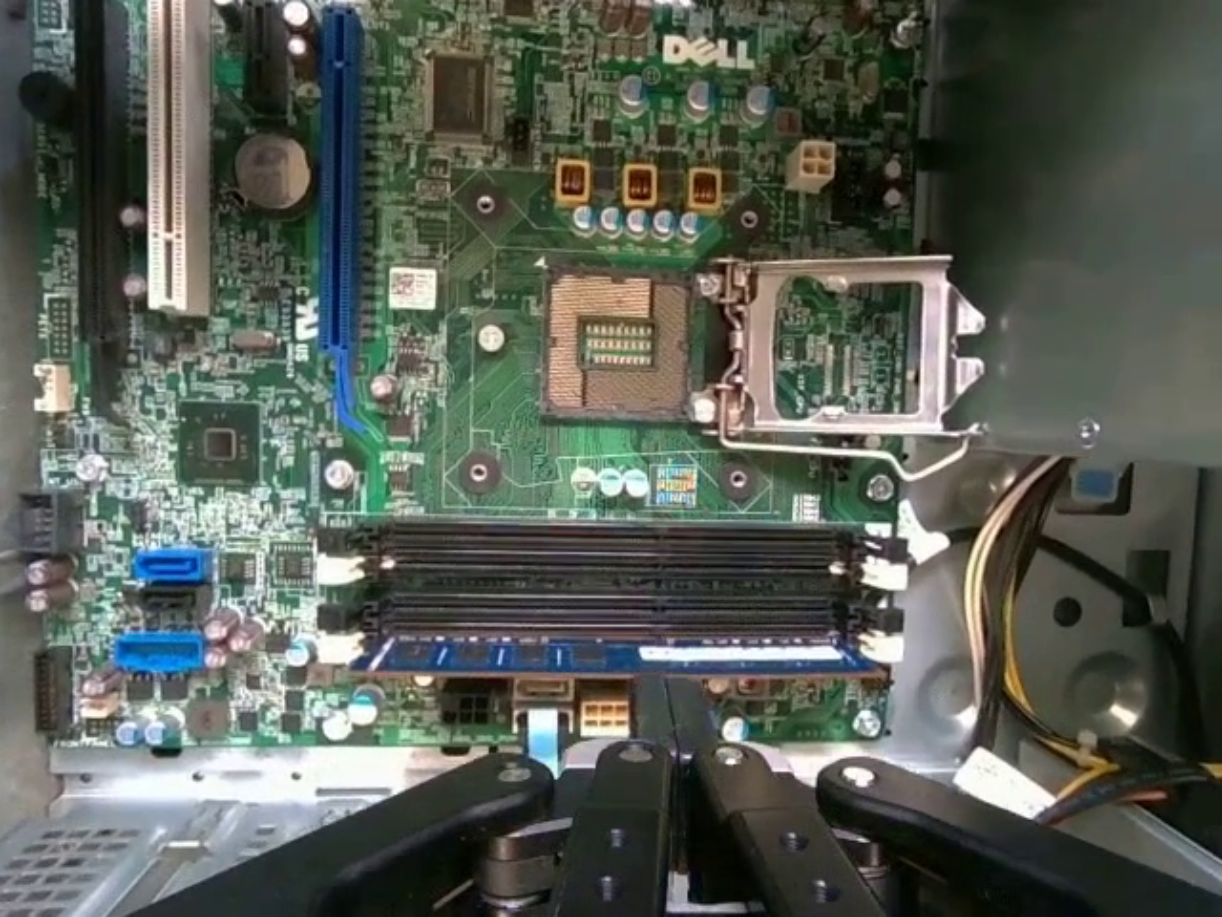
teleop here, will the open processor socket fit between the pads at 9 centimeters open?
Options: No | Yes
Yes
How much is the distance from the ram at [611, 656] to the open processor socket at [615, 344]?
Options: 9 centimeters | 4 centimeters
9 centimeters
